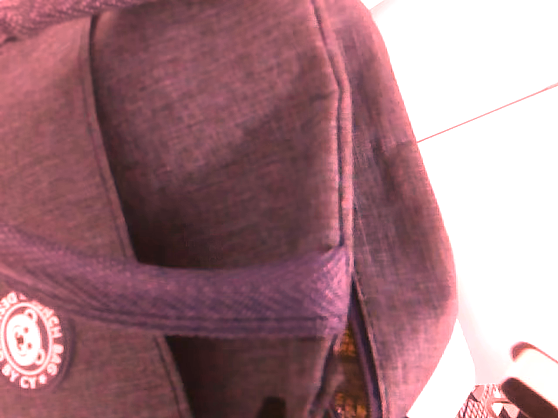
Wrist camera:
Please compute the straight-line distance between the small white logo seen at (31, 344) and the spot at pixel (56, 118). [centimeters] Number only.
7.5
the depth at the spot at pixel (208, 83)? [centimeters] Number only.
12.6
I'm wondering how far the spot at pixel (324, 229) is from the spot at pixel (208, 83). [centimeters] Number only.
5.5
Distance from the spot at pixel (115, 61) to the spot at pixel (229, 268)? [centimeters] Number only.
7.5
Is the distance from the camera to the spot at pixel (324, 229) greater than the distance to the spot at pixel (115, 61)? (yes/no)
no
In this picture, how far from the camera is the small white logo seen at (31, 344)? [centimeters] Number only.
14.3
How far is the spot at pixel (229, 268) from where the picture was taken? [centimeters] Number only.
12.8
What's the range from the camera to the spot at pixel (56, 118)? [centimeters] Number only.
14.3
